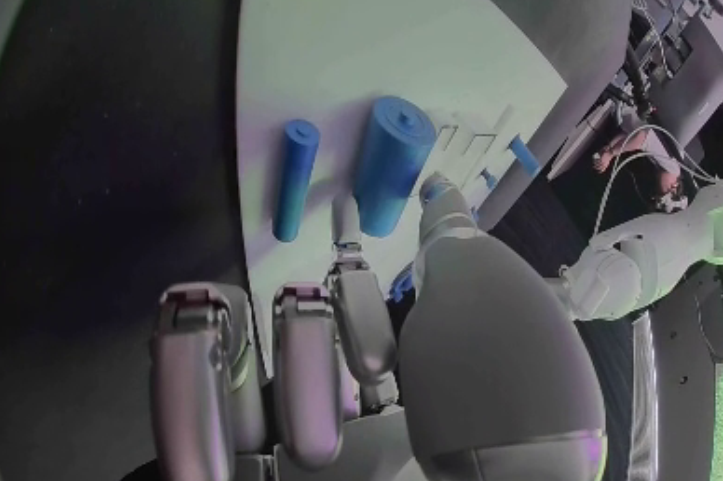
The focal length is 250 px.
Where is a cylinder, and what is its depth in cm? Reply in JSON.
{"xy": [399, 137], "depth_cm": 10.3}
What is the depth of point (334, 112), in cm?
10.1
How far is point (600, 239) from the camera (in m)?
0.324
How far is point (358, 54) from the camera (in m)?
0.087
